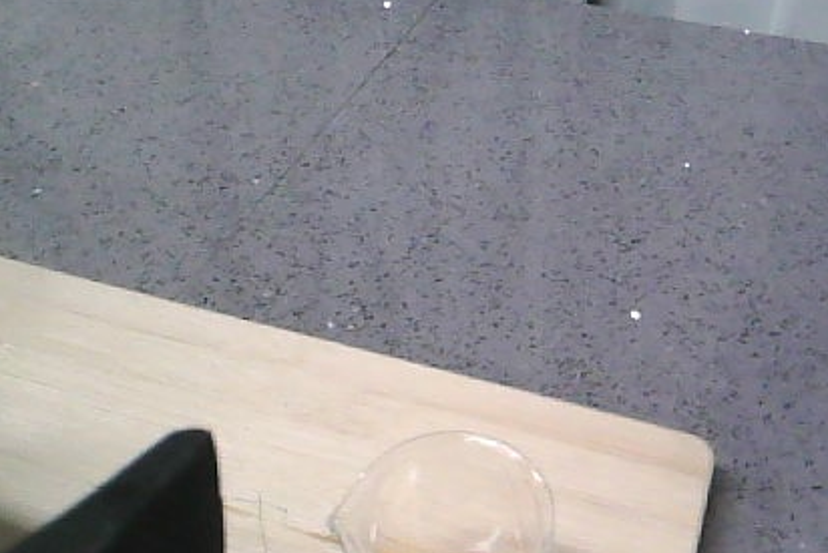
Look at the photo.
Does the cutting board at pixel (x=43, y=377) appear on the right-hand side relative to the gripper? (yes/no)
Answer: no
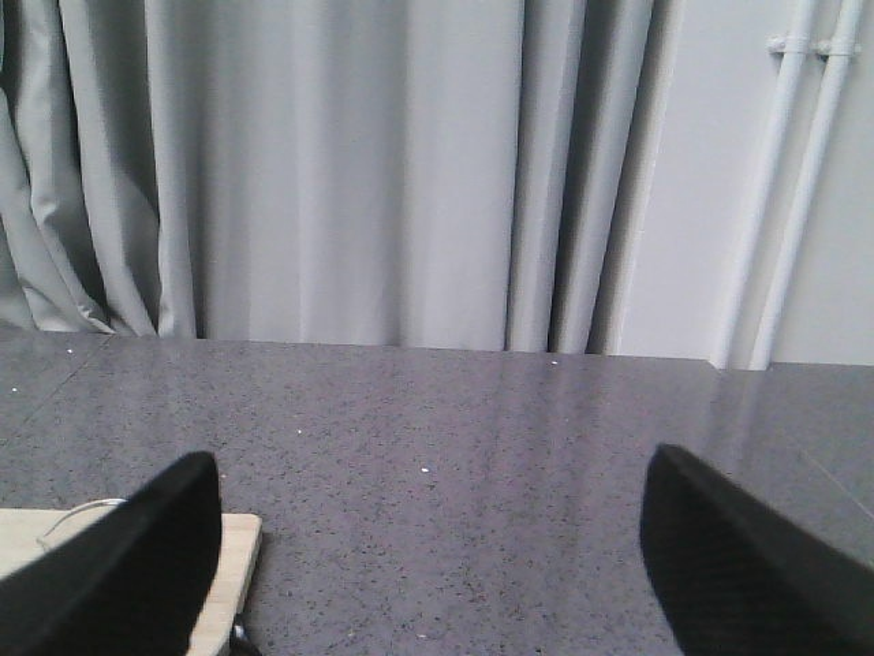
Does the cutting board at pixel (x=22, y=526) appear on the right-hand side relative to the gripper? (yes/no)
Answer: no
